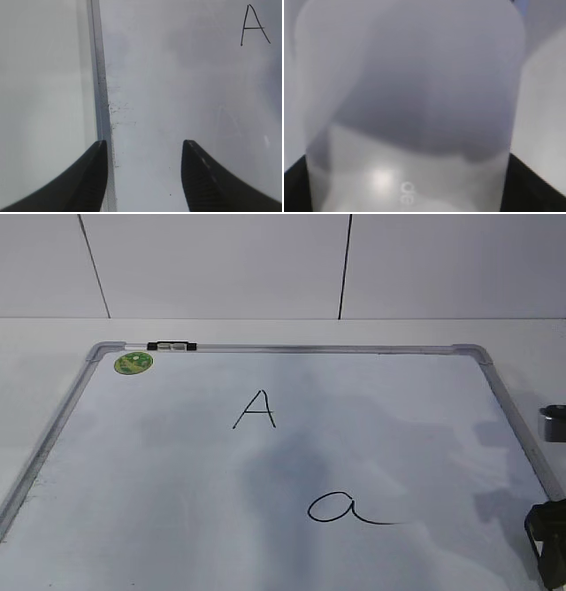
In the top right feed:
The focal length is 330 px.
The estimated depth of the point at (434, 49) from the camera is 9.0 cm.
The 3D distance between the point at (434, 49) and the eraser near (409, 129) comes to 2.4 cm.
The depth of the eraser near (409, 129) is 9.6 cm.
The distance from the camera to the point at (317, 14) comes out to 8.6 cm.
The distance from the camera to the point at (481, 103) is 9.6 cm.
